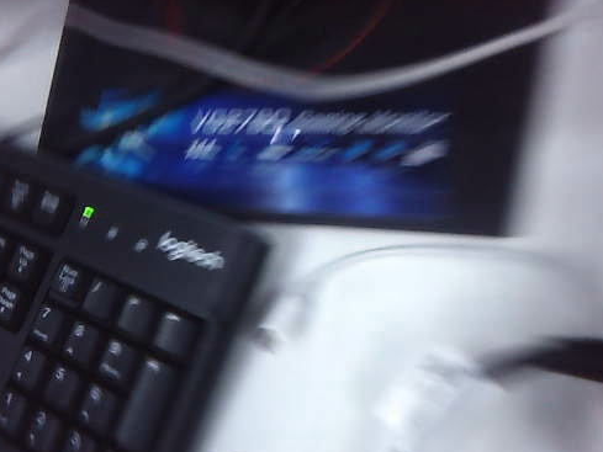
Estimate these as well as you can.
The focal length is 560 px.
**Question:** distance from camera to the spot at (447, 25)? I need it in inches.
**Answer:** 9.7in

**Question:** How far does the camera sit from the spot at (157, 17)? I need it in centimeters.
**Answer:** 29.2cm

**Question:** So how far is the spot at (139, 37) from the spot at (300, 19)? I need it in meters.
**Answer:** 0.089m

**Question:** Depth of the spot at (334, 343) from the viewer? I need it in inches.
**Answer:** 8.8in

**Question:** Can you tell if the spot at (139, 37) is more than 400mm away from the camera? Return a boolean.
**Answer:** false

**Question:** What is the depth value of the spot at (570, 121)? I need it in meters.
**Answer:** 0.224m

